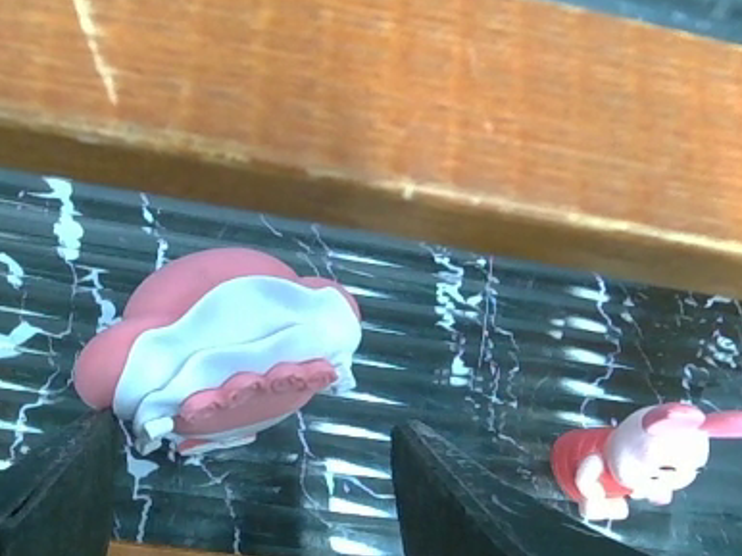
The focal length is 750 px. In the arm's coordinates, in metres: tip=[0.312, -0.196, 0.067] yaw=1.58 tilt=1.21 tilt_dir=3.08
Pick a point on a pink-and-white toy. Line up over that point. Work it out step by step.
Pink-and-white toy: at (223, 341)
Spot straight below the gripper: (258, 440)
Offset right in the image ~ -0.009 m
Offset up in the image ~ 0.014 m
Image right, in the arm's axes = (cos(yaw), sin(yaw)) = (cos(1.58), sin(1.58)) = (-0.009, 1.000)
Image up, in the arm's axes = (-sin(yaw), cos(yaw)) = (-1.000, -0.009)
Move = offset right * image right + offset up * image up = -0.009 * (-0.009, 1.000) + 0.014 * (-1.000, -0.009) = (-0.014, -0.009) m
Goal = tip + move = (0.312, -0.196) + (-0.014, -0.009) = (0.298, -0.205) m
Length of the move = sqrt((-0.014)**2 + (-0.009)**2) = 0.017 m
Lined up already (within 0.02 m)? 0.017 < 0.02, so yes
